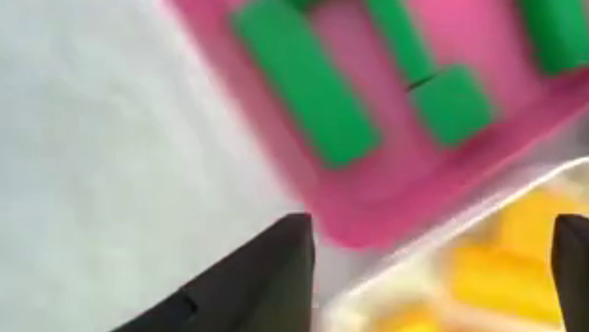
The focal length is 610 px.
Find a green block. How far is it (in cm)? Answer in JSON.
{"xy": [327, 109], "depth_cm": 28.4}
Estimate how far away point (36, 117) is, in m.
0.313
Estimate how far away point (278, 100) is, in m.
0.305
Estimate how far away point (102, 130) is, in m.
0.312
